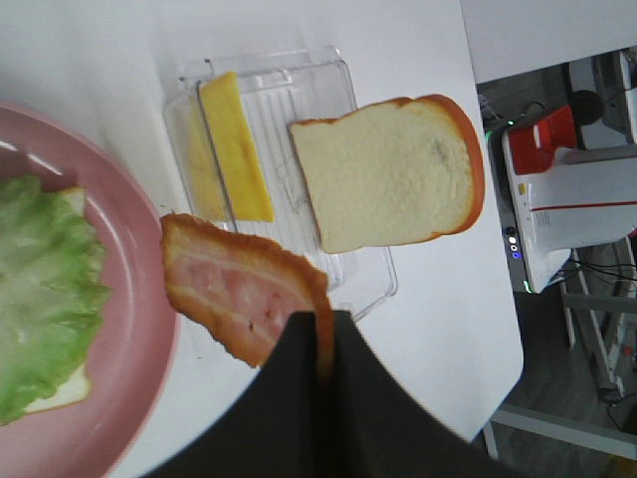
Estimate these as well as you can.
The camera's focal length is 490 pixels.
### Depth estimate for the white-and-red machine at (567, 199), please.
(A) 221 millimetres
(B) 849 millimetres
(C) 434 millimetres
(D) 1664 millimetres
D

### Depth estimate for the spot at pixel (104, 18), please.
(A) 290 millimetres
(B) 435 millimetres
A

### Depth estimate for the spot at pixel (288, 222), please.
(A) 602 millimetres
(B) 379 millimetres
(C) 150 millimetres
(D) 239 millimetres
B

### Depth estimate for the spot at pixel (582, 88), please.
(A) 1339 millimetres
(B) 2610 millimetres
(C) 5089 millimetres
B

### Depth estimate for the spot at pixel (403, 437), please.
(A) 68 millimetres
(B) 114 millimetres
A

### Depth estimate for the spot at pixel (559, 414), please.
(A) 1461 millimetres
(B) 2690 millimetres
B

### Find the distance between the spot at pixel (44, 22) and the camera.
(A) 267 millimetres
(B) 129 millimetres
A

